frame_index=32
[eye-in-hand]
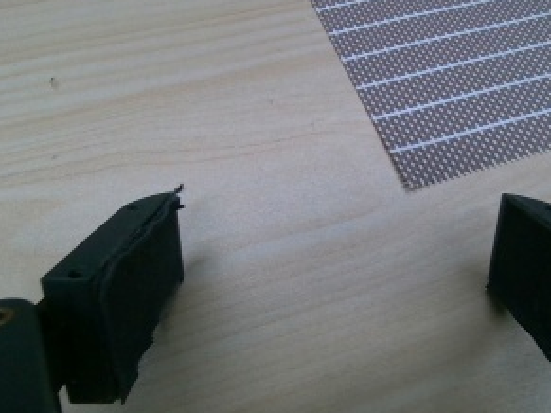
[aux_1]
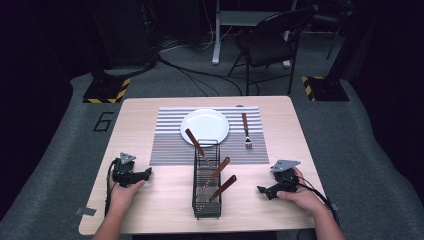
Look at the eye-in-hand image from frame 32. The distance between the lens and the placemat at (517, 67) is thirteen centimetres.
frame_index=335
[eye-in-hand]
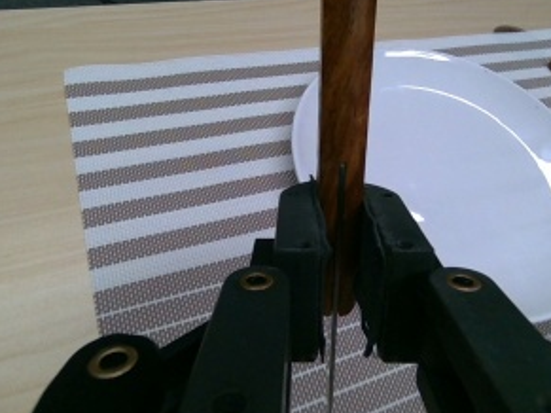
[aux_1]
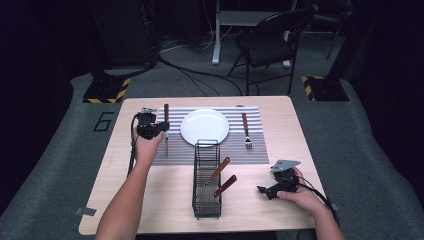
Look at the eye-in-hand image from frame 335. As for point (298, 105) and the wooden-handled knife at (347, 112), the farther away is point (298, 105).
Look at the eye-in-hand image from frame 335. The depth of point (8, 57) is twenty-six centimetres.
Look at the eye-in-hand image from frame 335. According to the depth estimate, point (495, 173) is twenty-six centimetres from the camera.
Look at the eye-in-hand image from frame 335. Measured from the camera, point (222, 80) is twenty-eight centimetres away.
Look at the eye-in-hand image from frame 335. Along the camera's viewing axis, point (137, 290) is twenty centimetres out.
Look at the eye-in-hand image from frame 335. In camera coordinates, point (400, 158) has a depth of twenty-five centimetres.
